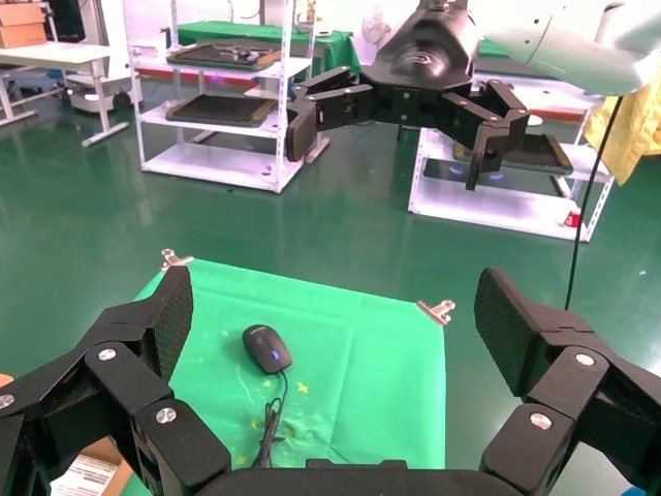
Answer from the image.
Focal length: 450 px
Q: distance between the surface at (375,366) and the surface at (0,425)? No need to be exact.
Answer: 70cm
Is the surface at (0,425) nearer to the camera than the surface at (114,463), or the other way round?
Answer: the surface at (0,425)
What's the z-distance of the small black oval mouse at (266,348) from the camera? No need to be exact.
Answer: 71cm
So how far away from us is the surface at (364,411) in this picture? No need to be exact.
Answer: 67cm
How far is the surface at (439,476) from where the picture was taken? No need to be exact.
Answer: 7cm
Tell me the distance from the viewpoint to the surface at (215,447). No need to be exact.
Answer: 8cm
Which object lies further away from the lens, the surface at (375,366) or the surface at (140,316)?
Answer: the surface at (375,366)
